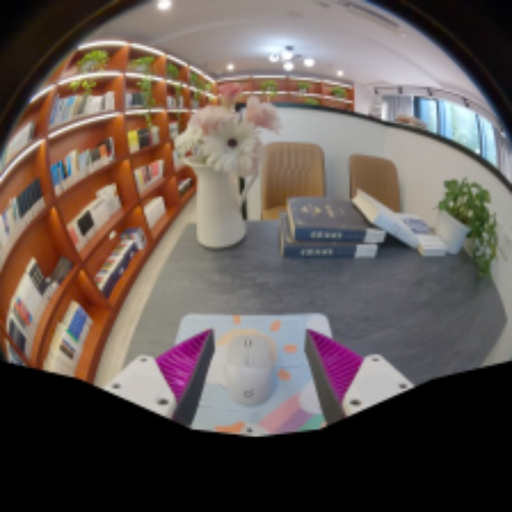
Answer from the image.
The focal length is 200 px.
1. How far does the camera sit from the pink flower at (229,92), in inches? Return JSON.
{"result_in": 10.3}
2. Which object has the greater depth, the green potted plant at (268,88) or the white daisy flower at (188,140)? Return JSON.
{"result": "green potted plant"}
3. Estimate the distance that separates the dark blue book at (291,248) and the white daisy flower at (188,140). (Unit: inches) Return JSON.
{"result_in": 12.6}
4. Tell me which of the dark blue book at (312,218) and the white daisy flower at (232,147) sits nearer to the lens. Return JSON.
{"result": "white daisy flower"}
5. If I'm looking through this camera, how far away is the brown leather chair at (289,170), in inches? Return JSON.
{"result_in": 46.9}
